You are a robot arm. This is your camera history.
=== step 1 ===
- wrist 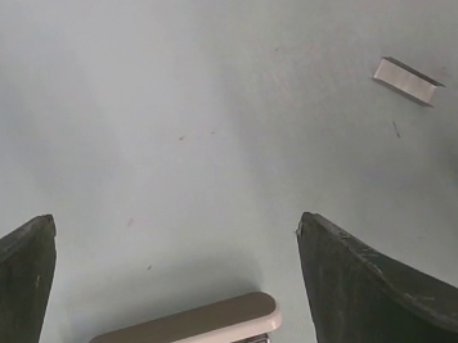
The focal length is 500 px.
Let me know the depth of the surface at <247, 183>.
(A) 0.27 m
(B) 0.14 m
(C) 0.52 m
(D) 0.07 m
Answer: A
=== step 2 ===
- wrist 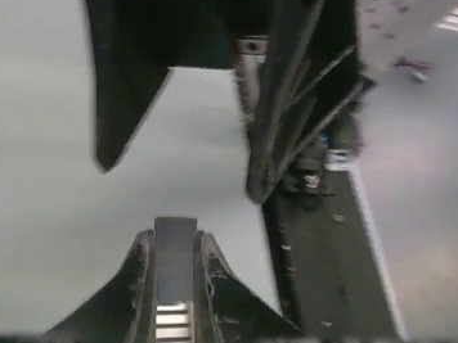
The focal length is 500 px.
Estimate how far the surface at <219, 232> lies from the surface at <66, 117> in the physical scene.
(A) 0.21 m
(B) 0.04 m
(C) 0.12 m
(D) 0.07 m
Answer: A
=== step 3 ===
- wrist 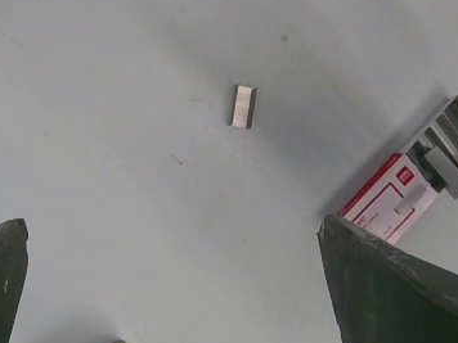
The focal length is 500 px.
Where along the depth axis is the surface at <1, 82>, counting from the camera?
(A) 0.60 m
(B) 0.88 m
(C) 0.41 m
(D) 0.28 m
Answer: D
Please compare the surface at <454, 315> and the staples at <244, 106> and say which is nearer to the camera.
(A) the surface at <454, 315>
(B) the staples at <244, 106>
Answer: A
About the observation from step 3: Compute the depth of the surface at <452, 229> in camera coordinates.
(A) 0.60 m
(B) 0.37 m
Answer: B
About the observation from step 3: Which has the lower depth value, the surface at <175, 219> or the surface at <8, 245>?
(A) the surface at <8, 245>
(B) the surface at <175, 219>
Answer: A
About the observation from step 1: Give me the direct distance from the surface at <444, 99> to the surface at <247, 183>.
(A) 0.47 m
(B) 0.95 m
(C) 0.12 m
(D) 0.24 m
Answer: C
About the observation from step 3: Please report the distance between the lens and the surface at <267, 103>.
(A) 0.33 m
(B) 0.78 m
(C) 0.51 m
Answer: A
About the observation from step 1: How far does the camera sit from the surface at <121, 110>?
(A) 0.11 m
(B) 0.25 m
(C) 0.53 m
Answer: B
